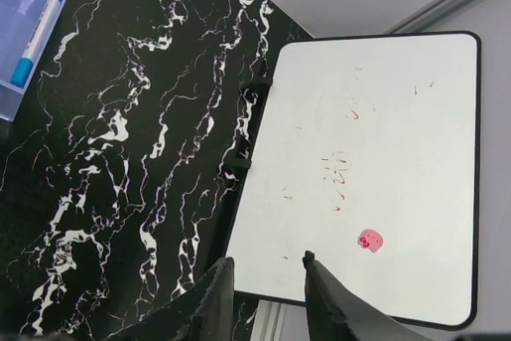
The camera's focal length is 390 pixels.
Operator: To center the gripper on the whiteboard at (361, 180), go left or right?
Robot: Right
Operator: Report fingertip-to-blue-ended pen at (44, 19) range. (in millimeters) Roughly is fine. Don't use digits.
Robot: Four hundred fifty millimetres
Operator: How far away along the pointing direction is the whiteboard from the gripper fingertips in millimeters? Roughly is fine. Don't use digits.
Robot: Two hundred seventy-two millimetres
